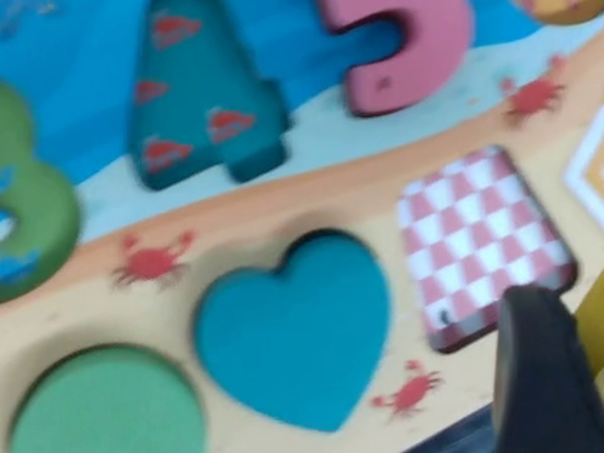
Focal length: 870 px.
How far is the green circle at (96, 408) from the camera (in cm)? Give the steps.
Actual span ≈ 2.9 cm
Endpoints: (23, 408), (199, 408)
Span in pixels = 199 − 23 = 176 px
Depth = focal length × actual span ÷ span in pixels = 870 × 2.9 ÷ 176 = 14.3 cm
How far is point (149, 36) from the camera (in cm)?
15.7
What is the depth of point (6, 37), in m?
0.149
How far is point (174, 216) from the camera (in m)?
0.156
